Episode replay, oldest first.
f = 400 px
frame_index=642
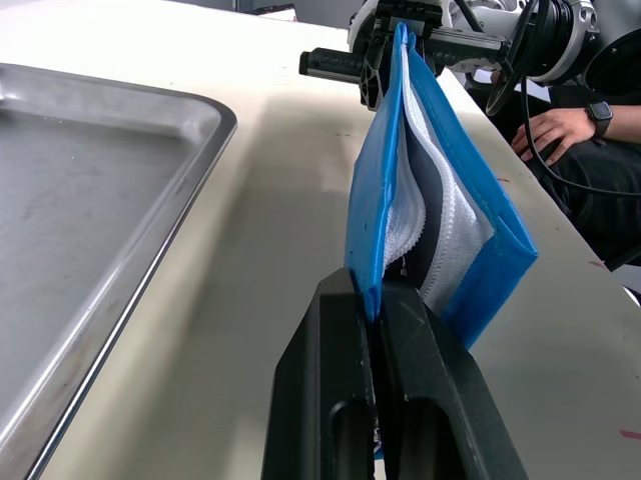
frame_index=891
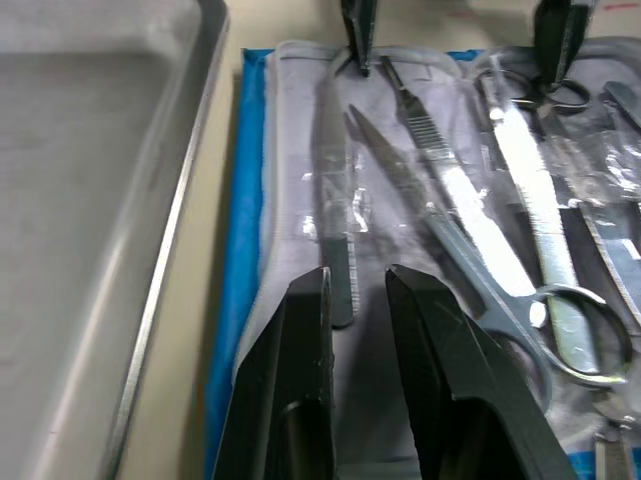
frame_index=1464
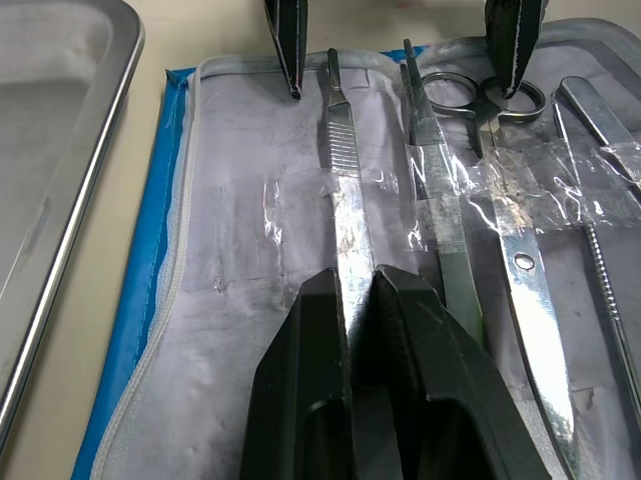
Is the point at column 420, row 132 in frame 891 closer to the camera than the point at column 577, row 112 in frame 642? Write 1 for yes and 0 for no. 1
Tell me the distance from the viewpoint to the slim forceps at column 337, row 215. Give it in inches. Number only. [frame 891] 4.9
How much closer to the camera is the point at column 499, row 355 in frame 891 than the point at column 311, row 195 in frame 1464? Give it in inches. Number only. 2.3
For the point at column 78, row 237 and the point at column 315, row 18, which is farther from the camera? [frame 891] point at column 315, row 18
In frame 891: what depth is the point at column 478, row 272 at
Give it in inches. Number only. 4.3
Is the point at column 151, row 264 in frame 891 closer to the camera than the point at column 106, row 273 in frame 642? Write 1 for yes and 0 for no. 1
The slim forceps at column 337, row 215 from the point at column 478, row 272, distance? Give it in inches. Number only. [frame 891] 1.8
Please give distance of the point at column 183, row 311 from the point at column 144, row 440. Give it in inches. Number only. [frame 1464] 1.3
